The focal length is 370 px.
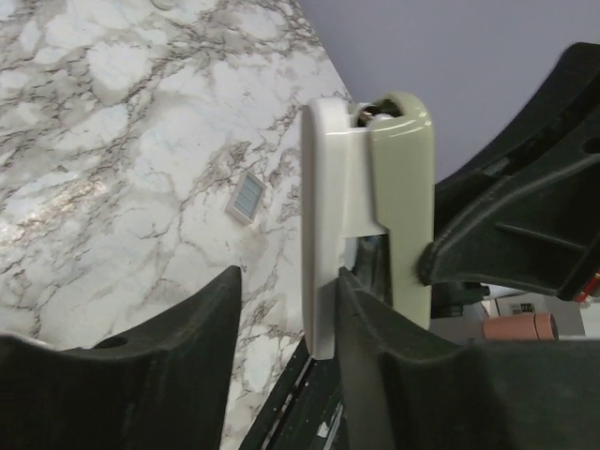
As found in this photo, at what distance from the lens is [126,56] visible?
1.129 feet

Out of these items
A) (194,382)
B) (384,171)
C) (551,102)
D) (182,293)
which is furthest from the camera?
(182,293)

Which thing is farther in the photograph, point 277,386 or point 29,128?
point 277,386

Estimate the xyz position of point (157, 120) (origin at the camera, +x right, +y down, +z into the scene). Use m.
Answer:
(-0.139, -0.105, 0.352)

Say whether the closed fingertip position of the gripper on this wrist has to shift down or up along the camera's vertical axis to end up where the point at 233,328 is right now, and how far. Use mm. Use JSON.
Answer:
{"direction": "down", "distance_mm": 18}

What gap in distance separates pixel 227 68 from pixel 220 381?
0.412 meters

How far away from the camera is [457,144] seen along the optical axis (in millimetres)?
672

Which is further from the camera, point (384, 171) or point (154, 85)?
point (154, 85)

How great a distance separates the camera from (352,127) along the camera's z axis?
113 millimetres

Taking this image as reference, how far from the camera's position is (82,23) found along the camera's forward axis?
1.053ft

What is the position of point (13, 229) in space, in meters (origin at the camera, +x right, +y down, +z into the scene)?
(-0.197, 0.000, 0.247)

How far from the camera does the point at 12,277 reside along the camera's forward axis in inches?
9.47

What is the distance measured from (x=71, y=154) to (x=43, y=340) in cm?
14.1

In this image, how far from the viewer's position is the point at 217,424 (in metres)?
0.110

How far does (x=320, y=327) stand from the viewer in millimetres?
144

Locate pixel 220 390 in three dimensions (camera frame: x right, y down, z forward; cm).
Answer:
(-2.5, 5.0, 11.4)

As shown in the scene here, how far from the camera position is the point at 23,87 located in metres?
0.274

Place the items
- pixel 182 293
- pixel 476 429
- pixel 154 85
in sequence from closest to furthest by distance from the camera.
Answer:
1. pixel 476 429
2. pixel 182 293
3. pixel 154 85

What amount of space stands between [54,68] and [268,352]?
1.040 feet

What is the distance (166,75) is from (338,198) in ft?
1.099

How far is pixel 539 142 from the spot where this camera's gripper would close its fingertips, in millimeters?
118

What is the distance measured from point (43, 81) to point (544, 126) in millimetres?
340

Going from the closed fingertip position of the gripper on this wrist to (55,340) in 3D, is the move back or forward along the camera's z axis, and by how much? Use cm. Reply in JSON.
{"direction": "forward", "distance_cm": 10.0}

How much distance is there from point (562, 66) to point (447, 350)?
15.4 centimetres

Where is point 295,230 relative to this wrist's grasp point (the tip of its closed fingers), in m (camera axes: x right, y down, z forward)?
(-0.002, -0.018, 0.308)

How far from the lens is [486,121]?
62.9cm

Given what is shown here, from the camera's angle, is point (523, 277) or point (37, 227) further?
point (37, 227)
